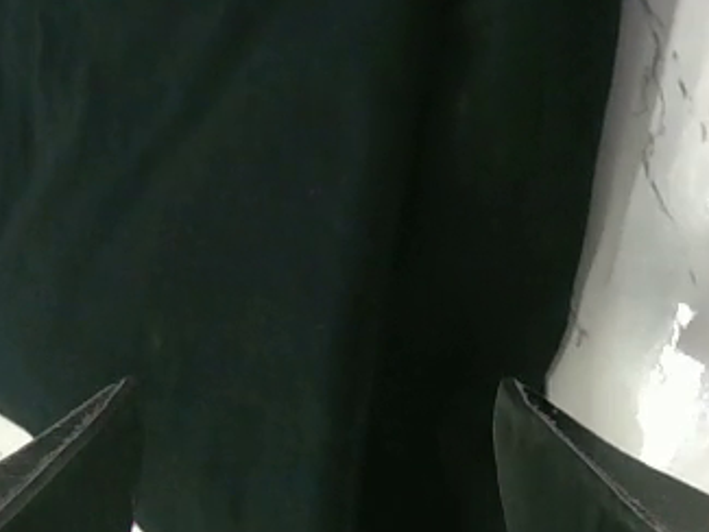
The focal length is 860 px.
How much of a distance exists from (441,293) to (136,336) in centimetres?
9.2

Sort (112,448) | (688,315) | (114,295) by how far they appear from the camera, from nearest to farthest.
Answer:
(112,448) → (688,315) → (114,295)

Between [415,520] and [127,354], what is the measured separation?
0.09 metres

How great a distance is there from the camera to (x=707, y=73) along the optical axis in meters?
0.14

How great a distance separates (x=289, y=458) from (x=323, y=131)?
67 mm

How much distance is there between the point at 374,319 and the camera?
0.16 metres

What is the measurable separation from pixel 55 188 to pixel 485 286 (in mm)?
154

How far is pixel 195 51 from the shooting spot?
0.679 ft

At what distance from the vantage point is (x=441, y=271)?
0.543 feet

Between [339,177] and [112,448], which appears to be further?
[339,177]

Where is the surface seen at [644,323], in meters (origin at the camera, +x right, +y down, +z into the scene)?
(0.055, 0.011, 0.162)

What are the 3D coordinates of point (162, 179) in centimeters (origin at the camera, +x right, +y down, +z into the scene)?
(-4.9, -2.2, 21.5)

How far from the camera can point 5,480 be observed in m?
0.10

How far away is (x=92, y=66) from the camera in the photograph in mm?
243

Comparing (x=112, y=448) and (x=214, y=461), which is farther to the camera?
(x=214, y=461)

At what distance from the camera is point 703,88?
146 mm

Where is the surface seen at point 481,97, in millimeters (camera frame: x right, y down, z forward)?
(23, -31, 158)

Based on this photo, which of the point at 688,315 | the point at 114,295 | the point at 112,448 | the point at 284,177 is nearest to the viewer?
the point at 112,448

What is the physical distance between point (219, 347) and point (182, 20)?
0.08m

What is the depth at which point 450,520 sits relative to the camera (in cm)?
17.7

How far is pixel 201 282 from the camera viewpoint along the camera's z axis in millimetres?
199

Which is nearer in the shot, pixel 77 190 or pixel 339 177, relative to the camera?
pixel 339 177

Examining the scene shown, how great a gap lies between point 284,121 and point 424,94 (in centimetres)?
3.2
